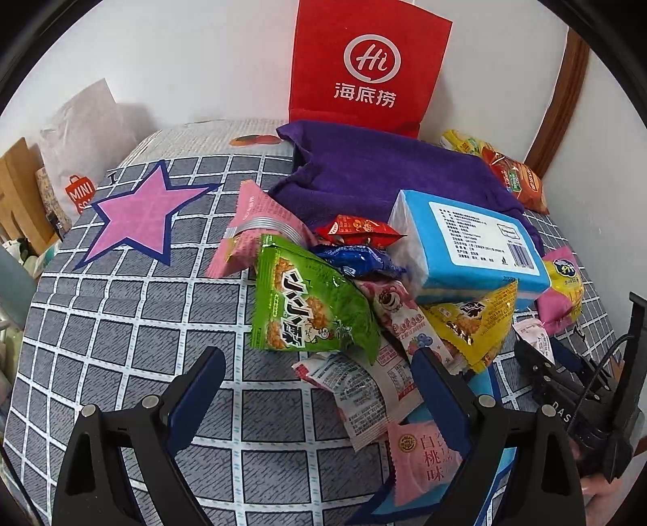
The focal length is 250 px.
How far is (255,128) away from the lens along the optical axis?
1.213 feet

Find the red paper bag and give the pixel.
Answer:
(368,69)

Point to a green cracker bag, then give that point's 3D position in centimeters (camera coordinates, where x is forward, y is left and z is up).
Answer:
(311, 299), at (13.3, 0.4, -1.0)

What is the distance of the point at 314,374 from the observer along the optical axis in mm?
137

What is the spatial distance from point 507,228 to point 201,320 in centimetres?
27.8

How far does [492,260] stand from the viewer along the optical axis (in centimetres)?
15.6

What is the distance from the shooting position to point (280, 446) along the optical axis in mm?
118

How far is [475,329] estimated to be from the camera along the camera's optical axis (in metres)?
0.128

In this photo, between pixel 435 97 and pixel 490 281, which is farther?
pixel 435 97

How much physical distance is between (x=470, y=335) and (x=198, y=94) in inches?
21.81

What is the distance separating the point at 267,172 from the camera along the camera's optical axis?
27.3 cm

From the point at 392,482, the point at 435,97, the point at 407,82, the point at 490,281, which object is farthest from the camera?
the point at 435,97

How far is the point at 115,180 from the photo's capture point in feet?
0.794

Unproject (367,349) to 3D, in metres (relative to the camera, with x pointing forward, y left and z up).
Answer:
(0.115, -0.023, -0.033)

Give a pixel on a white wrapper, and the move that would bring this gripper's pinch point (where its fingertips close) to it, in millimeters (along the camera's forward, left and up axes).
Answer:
(356, 392), offset (-7, -21, -25)

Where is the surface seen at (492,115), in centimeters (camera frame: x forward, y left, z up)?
(39.2, -42.7, 40.8)

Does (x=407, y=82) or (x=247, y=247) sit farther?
(x=407, y=82)

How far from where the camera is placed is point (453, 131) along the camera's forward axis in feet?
1.314

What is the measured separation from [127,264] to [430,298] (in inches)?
9.99

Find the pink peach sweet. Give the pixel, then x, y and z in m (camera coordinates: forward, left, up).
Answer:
[424, 457], at (0.104, -0.059, -0.099)

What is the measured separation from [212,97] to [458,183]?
47.6cm
